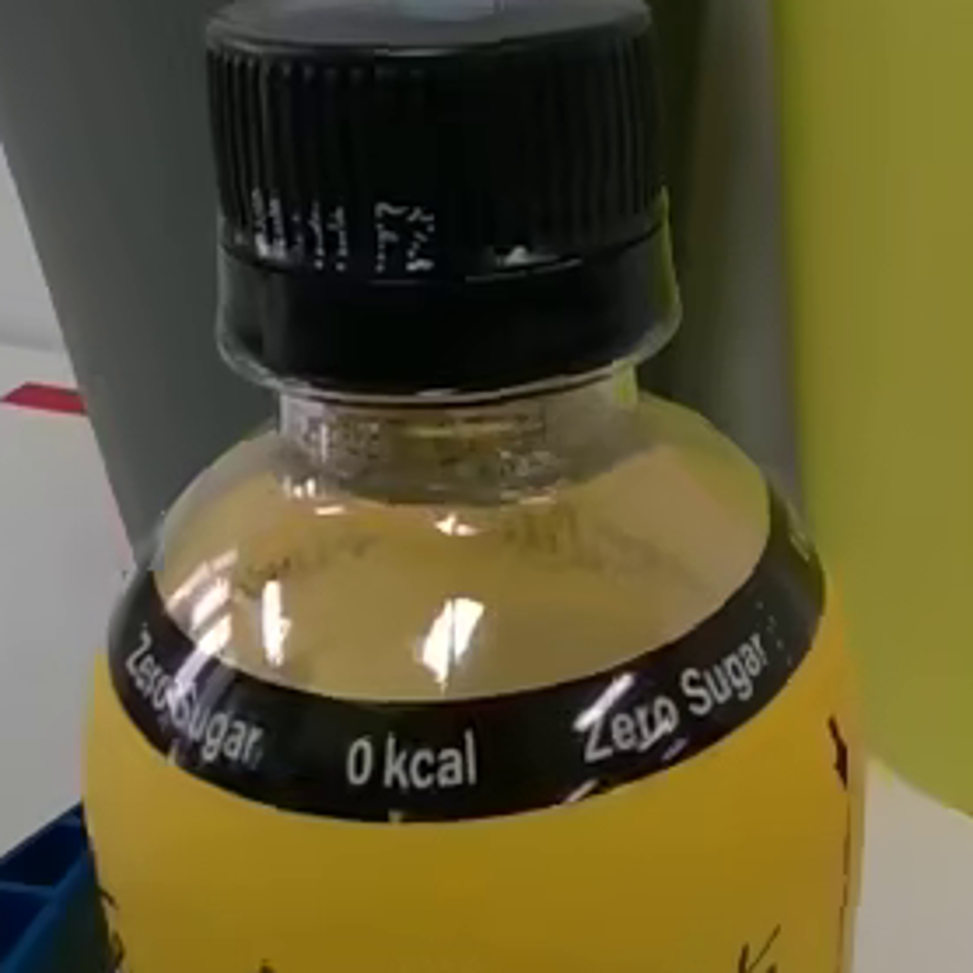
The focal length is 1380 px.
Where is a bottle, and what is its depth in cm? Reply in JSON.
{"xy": [477, 960], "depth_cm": 8.6}
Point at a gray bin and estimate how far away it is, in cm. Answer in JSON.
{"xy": [124, 19], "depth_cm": 28.1}
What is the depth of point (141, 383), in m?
0.337
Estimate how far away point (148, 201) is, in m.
0.304
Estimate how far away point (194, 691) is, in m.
0.092
